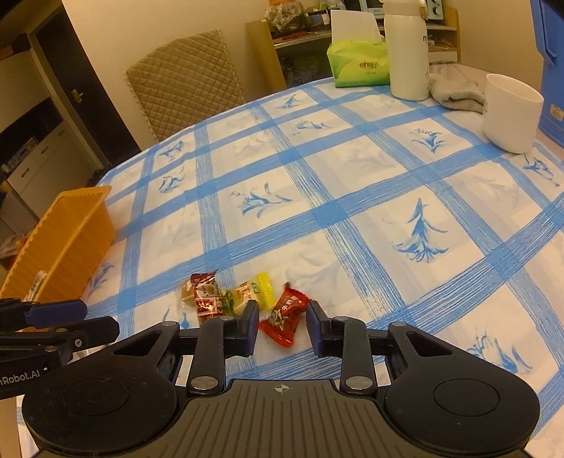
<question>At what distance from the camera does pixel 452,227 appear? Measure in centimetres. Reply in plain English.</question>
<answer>Depth: 19.2 cm.</answer>
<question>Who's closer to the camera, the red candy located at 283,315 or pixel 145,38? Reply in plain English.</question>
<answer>It's the red candy located at 283,315.</answer>
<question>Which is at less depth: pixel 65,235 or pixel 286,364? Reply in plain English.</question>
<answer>It looks like pixel 286,364 is nearer.</answer>
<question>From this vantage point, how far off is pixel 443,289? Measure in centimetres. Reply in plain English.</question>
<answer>The camera is 16.4 cm from pixel 443,289.</answer>
